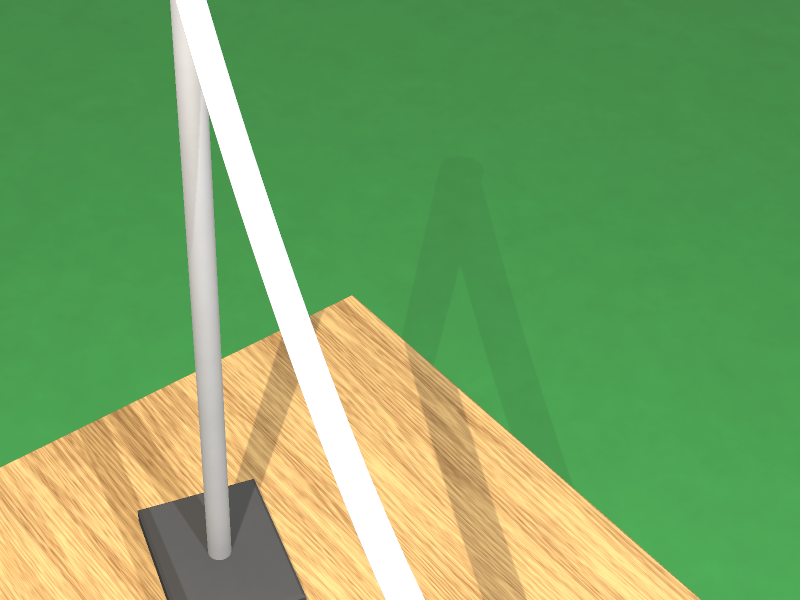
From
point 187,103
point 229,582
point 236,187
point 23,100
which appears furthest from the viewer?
point 23,100

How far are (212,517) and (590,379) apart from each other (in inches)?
53.46

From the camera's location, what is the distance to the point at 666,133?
2696 millimetres

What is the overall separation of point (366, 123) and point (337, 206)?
0.259m

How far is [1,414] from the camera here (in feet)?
6.829

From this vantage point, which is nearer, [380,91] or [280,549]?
[280,549]

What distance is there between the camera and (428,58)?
2857 mm

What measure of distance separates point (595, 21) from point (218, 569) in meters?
2.269

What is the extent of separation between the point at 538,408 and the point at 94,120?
1.042 m

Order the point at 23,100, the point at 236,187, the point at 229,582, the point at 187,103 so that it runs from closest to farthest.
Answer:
the point at 236,187
the point at 187,103
the point at 229,582
the point at 23,100

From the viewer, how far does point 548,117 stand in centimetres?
271.9

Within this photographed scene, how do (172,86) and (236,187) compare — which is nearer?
(236,187)

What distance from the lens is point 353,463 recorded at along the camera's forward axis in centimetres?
57.5

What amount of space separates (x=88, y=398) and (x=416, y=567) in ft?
4.135

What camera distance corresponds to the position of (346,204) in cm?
249.0

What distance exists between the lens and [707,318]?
230.8cm

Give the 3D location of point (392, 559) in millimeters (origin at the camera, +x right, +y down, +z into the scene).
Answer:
(-3, 99, 551)

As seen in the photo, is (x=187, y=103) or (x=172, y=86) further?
(x=172, y=86)

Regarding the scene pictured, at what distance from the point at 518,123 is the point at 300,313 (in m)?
2.136

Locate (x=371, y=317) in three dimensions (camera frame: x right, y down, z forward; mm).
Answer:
(-22, 14, 1125)

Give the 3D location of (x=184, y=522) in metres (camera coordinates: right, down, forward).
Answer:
(-0.141, 0.146, 0.944)

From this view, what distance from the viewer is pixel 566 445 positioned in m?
2.085

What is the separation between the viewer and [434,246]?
2414 mm
